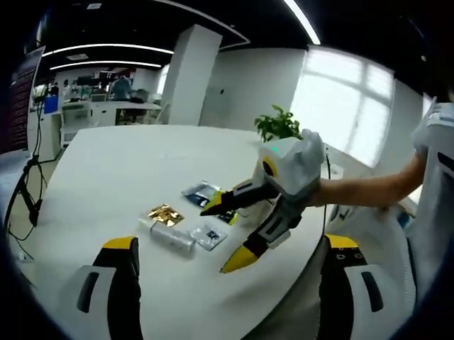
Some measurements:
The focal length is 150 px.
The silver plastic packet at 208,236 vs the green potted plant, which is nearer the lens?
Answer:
silver plastic packet
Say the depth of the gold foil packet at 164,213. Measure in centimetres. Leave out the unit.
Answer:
30.5
